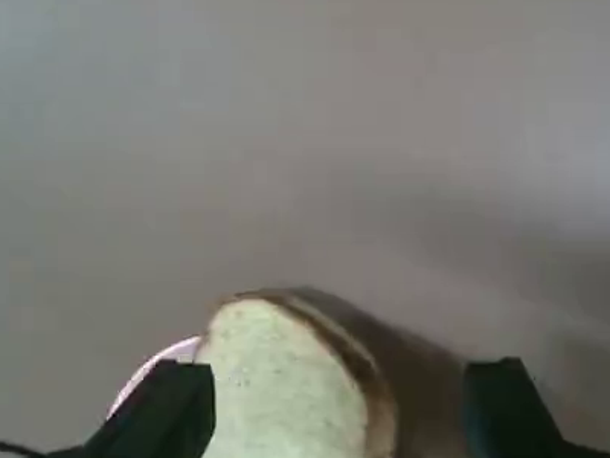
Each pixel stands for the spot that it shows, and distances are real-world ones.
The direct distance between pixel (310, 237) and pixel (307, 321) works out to 0.07 metres.
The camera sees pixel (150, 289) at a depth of 0.37 metres.
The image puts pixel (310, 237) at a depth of 0.31 metres.
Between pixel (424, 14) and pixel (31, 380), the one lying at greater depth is pixel (31, 380).
